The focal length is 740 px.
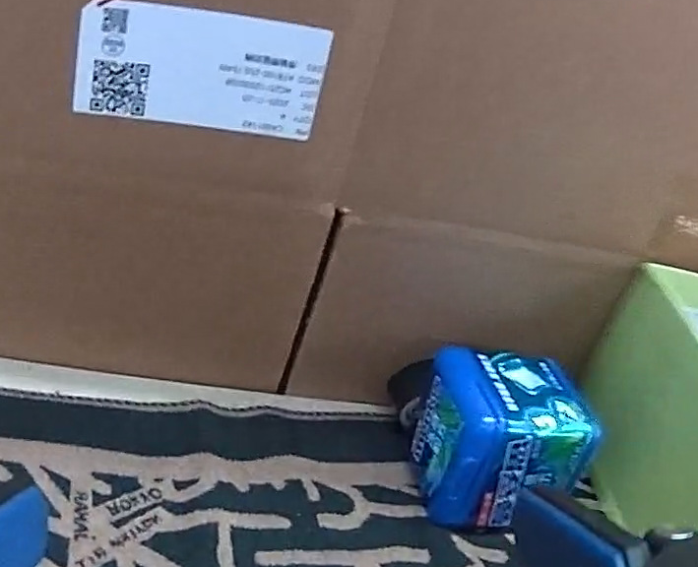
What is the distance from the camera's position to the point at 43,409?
0.852 feet

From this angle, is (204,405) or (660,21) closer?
(660,21)

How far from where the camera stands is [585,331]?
1.072 feet

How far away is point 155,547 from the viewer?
0.736 feet

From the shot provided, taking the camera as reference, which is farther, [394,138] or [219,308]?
[219,308]

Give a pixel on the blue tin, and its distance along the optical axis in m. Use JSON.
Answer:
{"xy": [503, 439], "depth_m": 0.252}

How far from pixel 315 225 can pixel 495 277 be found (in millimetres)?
80

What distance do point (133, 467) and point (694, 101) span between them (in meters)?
0.257

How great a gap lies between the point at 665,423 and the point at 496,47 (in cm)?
16.4

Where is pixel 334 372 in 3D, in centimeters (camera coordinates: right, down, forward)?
(-0.6, 3.8, 31.1)

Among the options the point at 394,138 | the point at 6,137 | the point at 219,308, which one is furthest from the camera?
the point at 219,308

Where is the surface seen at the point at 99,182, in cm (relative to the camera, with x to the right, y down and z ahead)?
(-8.4, -3.5, 23.9)

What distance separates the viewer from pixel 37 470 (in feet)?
0.763

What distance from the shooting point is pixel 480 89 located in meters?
0.245

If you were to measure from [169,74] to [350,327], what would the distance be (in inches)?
5.03

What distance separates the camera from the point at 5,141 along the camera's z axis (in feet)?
0.729

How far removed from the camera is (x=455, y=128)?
9.96 inches

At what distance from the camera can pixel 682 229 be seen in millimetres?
303
